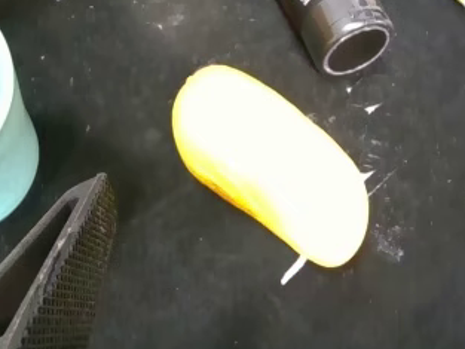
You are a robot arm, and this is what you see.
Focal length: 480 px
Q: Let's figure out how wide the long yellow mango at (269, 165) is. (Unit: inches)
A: 2in
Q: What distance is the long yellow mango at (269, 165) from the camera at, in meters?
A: 0.23m
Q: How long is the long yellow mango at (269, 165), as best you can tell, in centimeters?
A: 12cm
